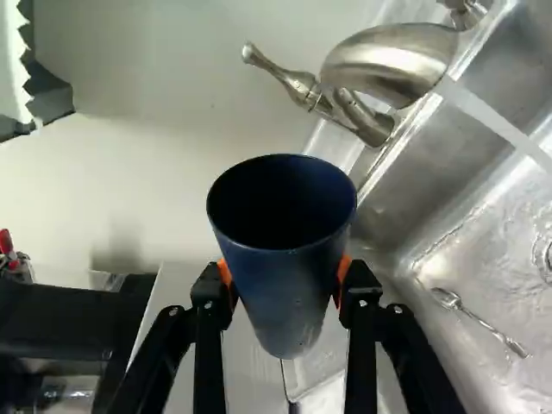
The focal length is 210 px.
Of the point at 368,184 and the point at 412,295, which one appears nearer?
the point at 368,184

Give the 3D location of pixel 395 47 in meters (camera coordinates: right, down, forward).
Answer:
(0.072, -0.109, 0.130)

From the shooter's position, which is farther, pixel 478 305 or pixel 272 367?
pixel 272 367

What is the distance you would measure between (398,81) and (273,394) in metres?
0.528

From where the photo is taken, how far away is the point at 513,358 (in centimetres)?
30.9

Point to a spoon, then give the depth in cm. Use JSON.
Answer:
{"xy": [479, 321], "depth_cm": 35.8}

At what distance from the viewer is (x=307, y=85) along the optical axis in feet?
0.982

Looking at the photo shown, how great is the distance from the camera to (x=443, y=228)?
0.426m

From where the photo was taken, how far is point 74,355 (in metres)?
0.355

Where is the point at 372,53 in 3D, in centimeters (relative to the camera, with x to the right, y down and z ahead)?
(6.1, -11.3, 14.1)

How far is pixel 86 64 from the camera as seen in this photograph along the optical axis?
326 mm

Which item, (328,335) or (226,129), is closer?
(328,335)

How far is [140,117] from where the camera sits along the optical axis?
1.271 feet

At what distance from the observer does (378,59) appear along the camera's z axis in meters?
0.140

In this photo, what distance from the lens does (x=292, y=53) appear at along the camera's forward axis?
1.205ft

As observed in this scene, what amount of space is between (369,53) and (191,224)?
53.7 centimetres

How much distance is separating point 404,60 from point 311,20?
1.041 ft

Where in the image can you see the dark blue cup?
(288, 302)

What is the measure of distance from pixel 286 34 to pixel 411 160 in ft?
1.004
